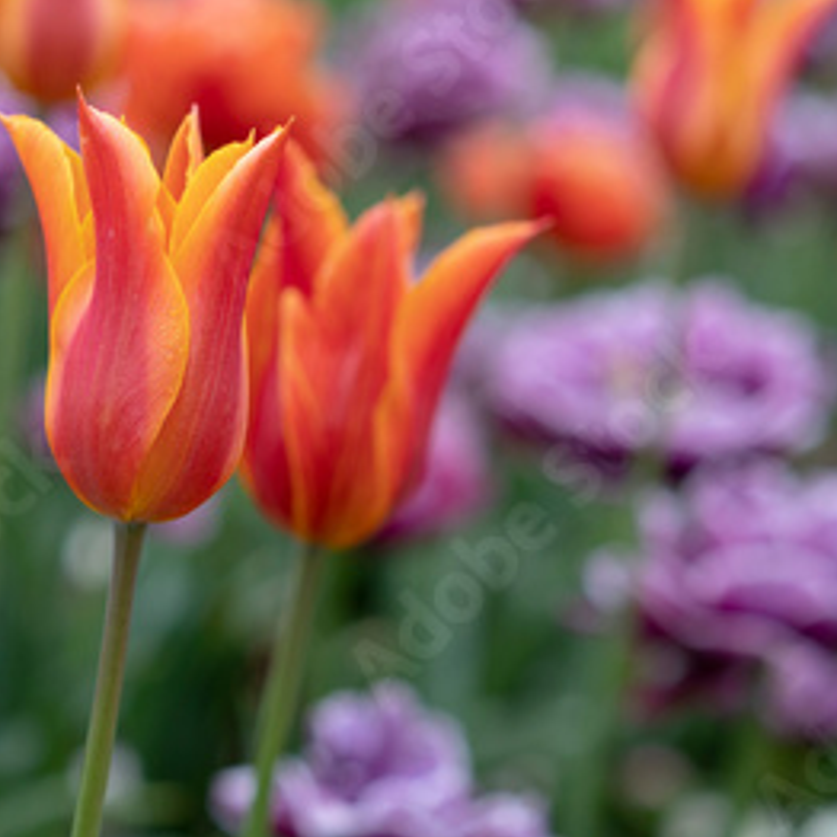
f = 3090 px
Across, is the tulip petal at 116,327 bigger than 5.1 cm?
No
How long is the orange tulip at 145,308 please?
6.4 cm
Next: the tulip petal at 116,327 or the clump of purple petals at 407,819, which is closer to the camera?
The tulip petal
